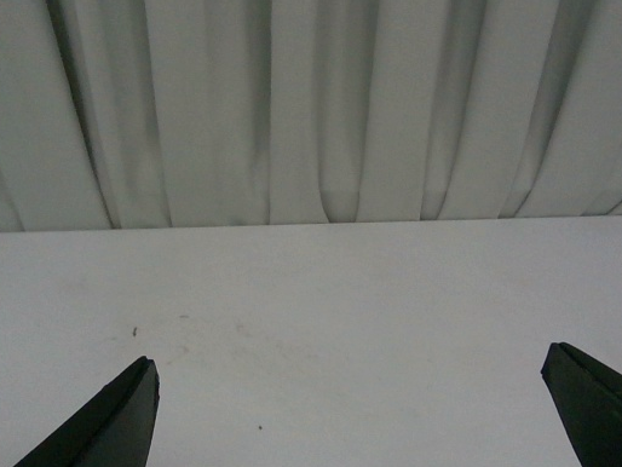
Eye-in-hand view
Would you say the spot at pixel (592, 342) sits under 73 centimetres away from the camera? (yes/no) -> Yes
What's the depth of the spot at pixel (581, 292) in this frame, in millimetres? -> 593 millimetres
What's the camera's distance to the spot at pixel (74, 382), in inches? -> 17.3 inches
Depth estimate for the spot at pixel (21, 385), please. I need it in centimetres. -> 43.5 centimetres
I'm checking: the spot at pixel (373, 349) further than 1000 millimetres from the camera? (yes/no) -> No
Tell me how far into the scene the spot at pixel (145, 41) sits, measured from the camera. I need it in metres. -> 0.548 metres
